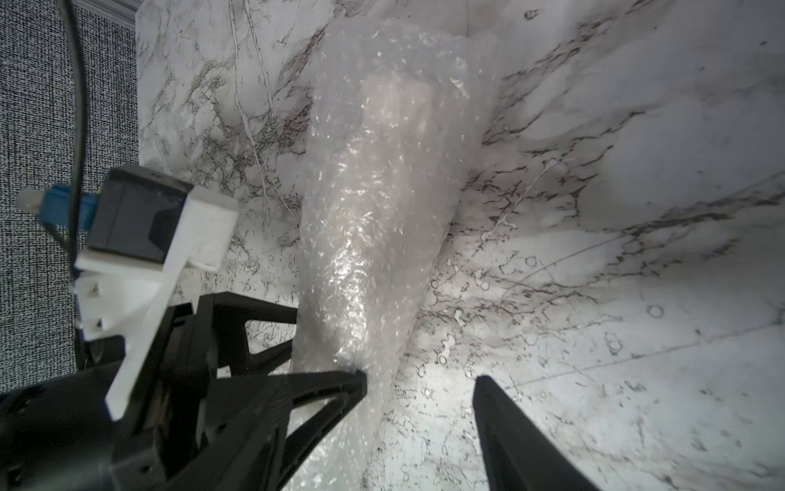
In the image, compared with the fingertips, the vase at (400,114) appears higher.
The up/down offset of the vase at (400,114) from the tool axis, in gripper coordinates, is 79 millimeters up.
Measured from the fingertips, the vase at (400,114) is 111 millimeters away.
